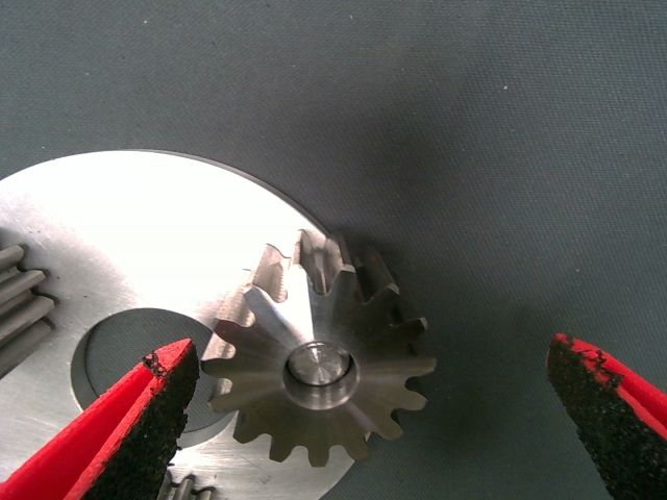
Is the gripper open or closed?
The gripper is open, with its two fingers spread apart.
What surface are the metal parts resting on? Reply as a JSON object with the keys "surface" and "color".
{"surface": "finely textured, fabric-like surface", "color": "dark grey-green"}
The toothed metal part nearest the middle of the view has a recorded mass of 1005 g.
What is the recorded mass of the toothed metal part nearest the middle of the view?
1005 g
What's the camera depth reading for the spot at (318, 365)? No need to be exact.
roughly 91 mm
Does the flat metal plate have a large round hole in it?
Yes, there is a large round hole in the plate.
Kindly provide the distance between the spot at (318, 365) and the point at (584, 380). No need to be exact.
roughly 57 mm
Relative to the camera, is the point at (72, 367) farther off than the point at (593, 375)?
yes
